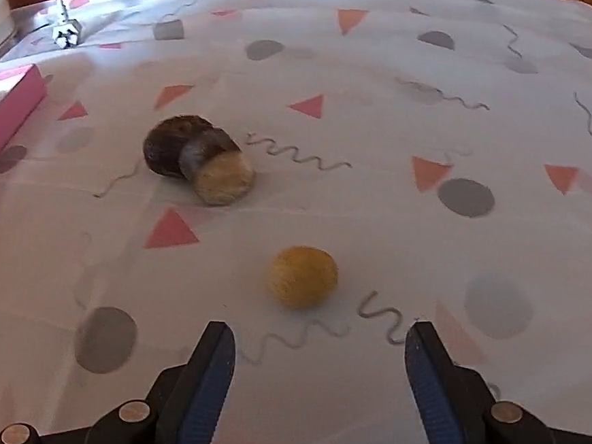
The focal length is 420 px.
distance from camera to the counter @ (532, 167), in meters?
About 0.219 m.
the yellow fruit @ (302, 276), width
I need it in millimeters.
It measures about 26 mm.
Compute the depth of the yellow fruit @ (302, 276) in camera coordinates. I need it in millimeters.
Looks like 154 mm.
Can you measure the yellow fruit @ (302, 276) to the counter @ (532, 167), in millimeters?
Roughly 154 mm in a straight line.
